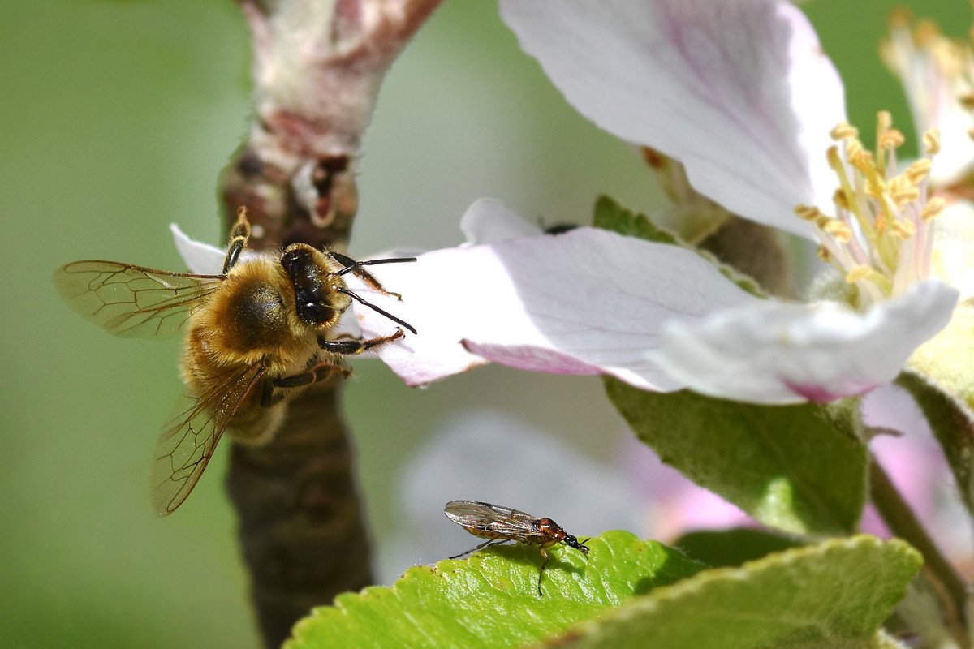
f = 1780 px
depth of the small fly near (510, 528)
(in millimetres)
77
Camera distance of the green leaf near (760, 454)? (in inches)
2.9
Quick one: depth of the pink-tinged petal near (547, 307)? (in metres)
0.073
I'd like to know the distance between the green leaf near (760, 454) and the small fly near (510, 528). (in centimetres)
1.1
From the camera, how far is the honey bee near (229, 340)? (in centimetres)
8.8
